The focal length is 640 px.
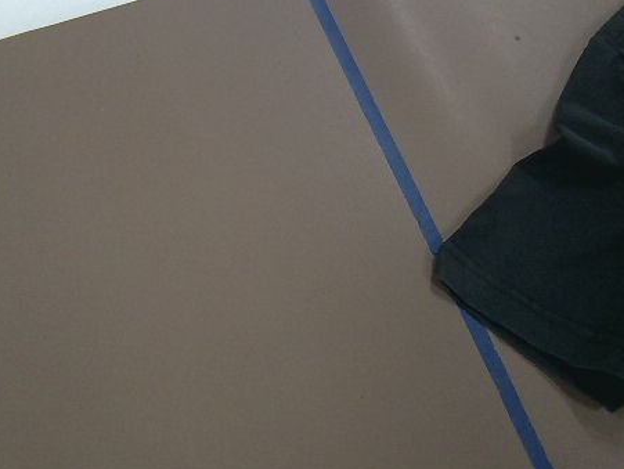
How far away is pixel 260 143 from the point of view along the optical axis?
1.357 ft

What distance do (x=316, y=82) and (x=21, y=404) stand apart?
26.6 cm

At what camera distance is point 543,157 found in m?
0.42

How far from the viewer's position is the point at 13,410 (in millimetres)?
355

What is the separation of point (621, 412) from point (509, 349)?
0.238 ft

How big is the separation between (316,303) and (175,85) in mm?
172

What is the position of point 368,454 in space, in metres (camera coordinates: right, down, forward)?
(0.032, 0.123, 0.361)

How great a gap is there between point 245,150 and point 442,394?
19.2 cm

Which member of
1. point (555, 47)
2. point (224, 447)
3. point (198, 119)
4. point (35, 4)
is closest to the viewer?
point (224, 447)

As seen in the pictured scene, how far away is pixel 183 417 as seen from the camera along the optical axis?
14.20 inches

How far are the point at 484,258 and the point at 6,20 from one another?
43.5cm

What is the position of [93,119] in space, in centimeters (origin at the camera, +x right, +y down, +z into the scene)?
(-14.0, -7.4, 41.0)

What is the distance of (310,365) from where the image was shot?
0.37m

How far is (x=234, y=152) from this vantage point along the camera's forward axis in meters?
0.41

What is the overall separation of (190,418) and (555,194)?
10.37 inches

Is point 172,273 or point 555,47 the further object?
point 555,47

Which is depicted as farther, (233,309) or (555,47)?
(555,47)

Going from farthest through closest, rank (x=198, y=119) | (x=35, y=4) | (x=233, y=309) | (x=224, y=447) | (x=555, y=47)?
1. (x=35, y=4)
2. (x=555, y=47)
3. (x=198, y=119)
4. (x=233, y=309)
5. (x=224, y=447)

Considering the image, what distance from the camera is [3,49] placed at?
0.42 metres

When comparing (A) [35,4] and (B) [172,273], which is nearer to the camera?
(B) [172,273]

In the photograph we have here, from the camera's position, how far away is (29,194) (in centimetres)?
39.3

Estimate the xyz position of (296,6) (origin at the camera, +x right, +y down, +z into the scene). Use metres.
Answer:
(-0.011, -0.159, 0.445)

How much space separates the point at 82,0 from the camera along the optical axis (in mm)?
546
